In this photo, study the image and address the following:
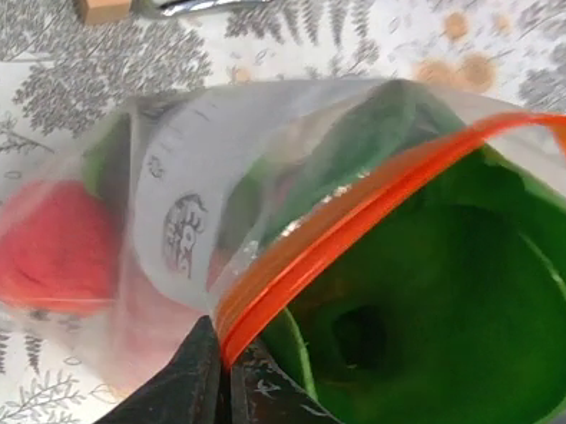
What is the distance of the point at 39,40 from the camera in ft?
1.148

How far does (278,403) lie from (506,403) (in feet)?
0.309

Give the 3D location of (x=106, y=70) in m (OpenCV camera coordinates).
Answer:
(-0.105, -0.083, 0.364)

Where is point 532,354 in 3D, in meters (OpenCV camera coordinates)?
(0.064, 0.037, 0.161)

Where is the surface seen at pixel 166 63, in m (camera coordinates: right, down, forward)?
(-0.072, -0.091, 0.381)

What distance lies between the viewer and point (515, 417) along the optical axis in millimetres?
157

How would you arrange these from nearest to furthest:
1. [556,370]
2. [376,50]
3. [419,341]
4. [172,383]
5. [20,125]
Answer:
[172,383] → [556,370] → [419,341] → [20,125] → [376,50]

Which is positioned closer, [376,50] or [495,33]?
[376,50]

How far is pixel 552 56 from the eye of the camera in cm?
51.9

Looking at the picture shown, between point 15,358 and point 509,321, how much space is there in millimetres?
261

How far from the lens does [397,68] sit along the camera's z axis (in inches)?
17.81

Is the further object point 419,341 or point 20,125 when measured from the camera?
point 20,125

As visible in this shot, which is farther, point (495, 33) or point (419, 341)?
point (495, 33)

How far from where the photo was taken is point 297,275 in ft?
0.349

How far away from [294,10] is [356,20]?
4.8 centimetres

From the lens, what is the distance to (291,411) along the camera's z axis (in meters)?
0.086

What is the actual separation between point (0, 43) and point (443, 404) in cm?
30.4

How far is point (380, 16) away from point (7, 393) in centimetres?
34.8

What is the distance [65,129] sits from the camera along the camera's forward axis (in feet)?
1.144

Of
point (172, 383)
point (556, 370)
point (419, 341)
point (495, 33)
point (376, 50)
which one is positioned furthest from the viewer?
point (495, 33)

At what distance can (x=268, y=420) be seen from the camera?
82 millimetres

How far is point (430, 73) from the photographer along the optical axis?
464mm

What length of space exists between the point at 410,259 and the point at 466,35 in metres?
0.357
